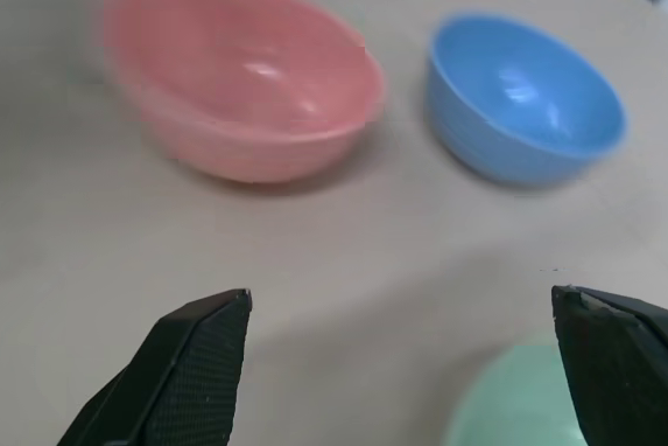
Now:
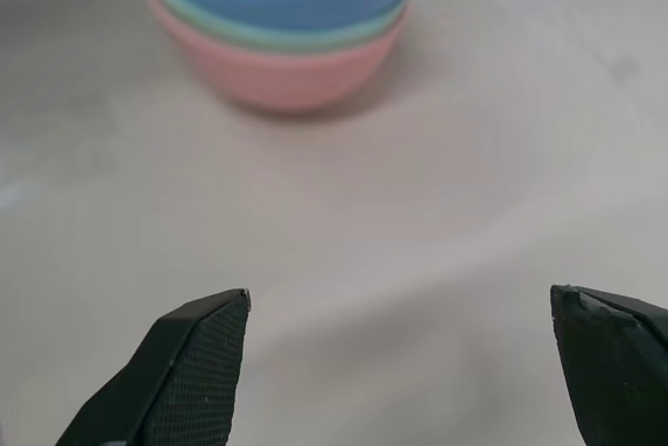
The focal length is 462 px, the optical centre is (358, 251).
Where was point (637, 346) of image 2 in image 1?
on the gripper
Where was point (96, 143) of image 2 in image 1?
[8, 257]
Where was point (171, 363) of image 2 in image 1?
on the gripper
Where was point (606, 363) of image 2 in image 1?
on the gripper
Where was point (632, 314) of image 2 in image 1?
on the gripper
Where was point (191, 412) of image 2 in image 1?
on the gripper
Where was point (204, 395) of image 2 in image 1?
on the gripper
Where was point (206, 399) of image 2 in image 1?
on the gripper
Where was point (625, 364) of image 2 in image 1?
on the gripper
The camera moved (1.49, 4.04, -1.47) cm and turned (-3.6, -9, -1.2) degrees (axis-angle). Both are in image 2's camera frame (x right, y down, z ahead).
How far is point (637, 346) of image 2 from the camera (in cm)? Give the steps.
In image 1: it moves with the camera, so can't triangulate
Depth ≈ 6.9 cm
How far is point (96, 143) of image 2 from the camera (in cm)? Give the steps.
In image 1: (8, 257)
Lens distortion: small
Without the rotation = (8, 257) rotated by (3.6, 9, 1.2) degrees = (111, 223)
Disparity in y = 223 - 143 = 80 px
Pixels from centre = 223 - 251 = -28 px
Depth = (focal length × move down - pixels from centre × move ahead) / disparity = (462 × 4.04 - (-28) × (-1.47)) / 80 = (1866.48 - 41.16) / 80 = 1825.32 / 80 = 22.8 cm
